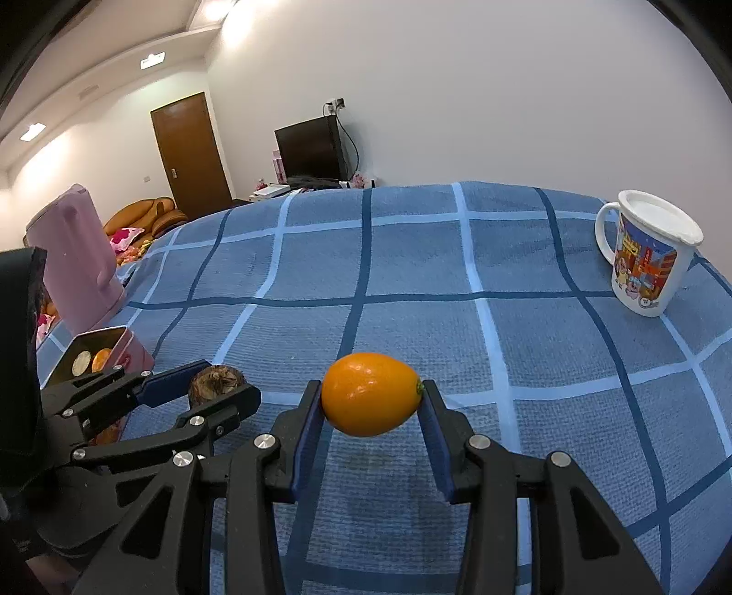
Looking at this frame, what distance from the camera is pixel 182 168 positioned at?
3029mm

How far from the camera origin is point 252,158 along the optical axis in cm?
268.1

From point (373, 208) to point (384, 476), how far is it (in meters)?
0.265

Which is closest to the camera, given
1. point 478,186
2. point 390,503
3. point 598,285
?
point 390,503

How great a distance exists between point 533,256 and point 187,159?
14.957ft

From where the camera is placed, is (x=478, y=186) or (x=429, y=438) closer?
(x=429, y=438)

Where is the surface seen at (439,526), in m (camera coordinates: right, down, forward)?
(0.033, 0.100, 0.103)

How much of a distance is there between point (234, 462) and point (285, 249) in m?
0.276

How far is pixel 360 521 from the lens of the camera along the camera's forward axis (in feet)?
0.364

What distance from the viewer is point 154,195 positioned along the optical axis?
2909mm

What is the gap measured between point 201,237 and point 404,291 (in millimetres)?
309

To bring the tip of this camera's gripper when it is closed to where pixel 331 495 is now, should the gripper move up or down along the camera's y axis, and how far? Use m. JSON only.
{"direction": "down", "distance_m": 0.057}

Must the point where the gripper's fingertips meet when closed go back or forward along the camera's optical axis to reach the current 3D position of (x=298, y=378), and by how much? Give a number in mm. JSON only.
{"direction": "forward", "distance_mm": 60}

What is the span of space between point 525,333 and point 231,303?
274 mm

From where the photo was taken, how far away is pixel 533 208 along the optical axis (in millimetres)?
257

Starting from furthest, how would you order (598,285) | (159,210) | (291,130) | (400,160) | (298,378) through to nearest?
1. (159,210)
2. (291,130)
3. (400,160)
4. (598,285)
5. (298,378)

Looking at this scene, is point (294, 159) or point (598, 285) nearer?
point (598, 285)

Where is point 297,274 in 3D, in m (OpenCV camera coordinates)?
(-0.076, -0.043, 0.287)

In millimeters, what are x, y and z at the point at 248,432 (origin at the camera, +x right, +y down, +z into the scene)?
(-77, 75, 156)

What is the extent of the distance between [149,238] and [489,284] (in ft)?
11.878

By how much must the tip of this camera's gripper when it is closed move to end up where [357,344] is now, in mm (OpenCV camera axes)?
(-10, -15, 78)

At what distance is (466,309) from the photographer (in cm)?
21.8

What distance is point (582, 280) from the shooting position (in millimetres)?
225

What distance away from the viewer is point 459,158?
112.4 cm

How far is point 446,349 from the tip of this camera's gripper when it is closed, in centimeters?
8.0

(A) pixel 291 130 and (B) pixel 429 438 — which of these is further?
(A) pixel 291 130

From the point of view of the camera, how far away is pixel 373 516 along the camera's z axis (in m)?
0.113
